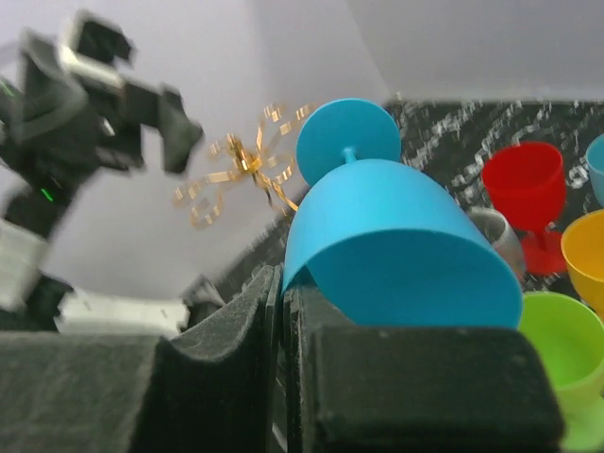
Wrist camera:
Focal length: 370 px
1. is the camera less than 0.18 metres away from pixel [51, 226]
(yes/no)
No
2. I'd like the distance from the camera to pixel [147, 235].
It's 848 millimetres away.
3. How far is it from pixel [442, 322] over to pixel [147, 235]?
Roughly 809 millimetres in a straight line.
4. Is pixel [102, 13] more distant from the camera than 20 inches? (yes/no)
Yes
